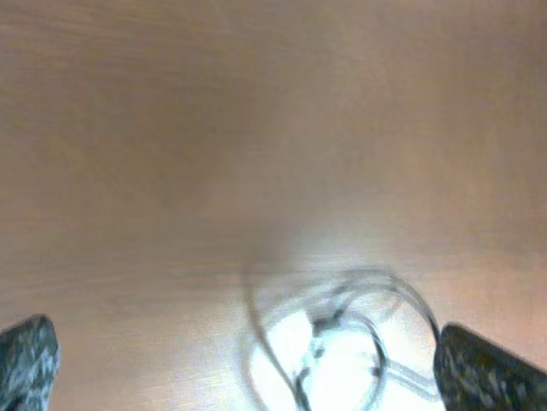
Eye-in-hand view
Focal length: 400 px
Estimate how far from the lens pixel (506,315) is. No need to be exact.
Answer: 49 cm
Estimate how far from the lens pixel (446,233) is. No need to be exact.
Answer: 43 cm
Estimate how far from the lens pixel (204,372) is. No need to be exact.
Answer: 31 cm
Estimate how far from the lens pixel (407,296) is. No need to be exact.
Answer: 41 cm
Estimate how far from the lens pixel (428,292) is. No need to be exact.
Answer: 42 cm
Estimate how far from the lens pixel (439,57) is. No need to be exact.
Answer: 41 cm
